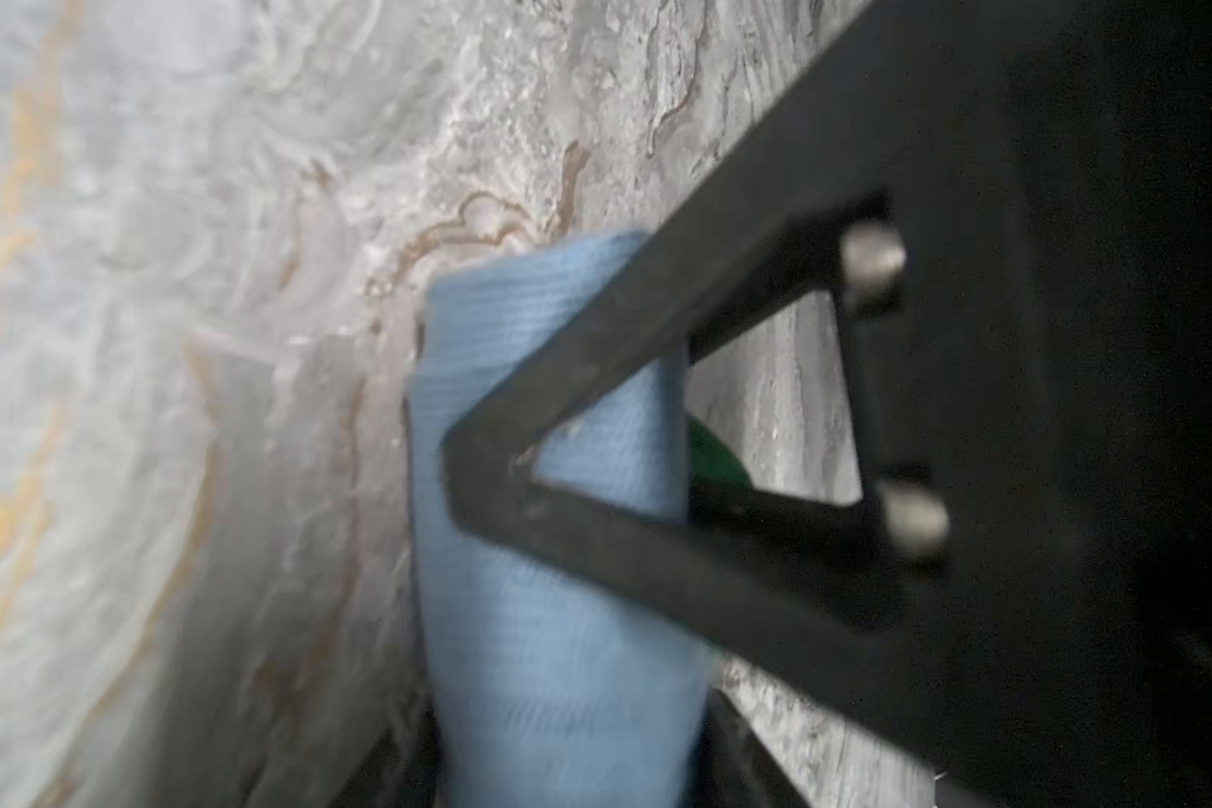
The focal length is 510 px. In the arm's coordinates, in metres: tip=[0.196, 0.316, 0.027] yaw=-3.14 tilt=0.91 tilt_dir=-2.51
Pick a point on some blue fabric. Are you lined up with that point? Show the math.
Blue fabric: at (569, 682)
Going straight down, the gripper lands at: (560, 724)
Gap right in the image ≈ -0.014 m
Gap up in the image ≈ 0.016 m
Image right, in the arm's axes = (cos(yaw), sin(yaw)) = (cos(-3.14), sin(-3.14)) = (-1.000, -0.002)
Image up, in the arm's axes = (-sin(yaw), cos(yaw)) = (0.002, -1.000)
Move = gap right · image right + gap up · image up = -0.014 · (-1.000, -0.002) + 0.016 · (0.002, -1.000) = (0.014, -0.016) m
Target = tip + move = (0.196, 0.316) + (0.014, -0.016) = (0.210, 0.300) m
Length of the move = √(0.014² + (-0.016)²) = 0.021 m
Lined up (within 0.02 m)? 0.021 ≥ 0.02, so no
